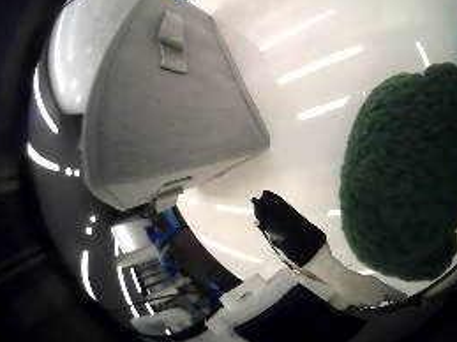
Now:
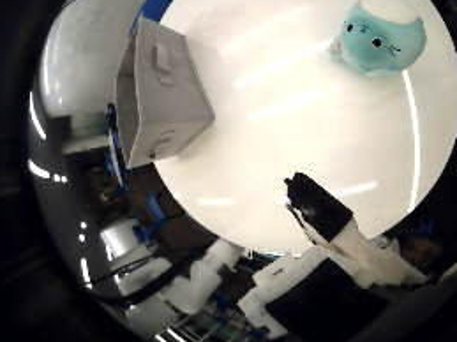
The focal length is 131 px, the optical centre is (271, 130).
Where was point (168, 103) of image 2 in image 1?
[170, 113]
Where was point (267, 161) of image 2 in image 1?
hidden
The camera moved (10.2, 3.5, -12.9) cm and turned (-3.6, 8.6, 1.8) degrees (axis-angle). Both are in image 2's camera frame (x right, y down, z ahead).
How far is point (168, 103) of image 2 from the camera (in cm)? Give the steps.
Same point in image 1: (170, 113)
Lens distortion: too large to triangulate
Depth ~ 19.1 cm
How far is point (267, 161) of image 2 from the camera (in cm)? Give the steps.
Same point in image 1: hidden, so can't triangulate
Depth ~ 24.9 cm
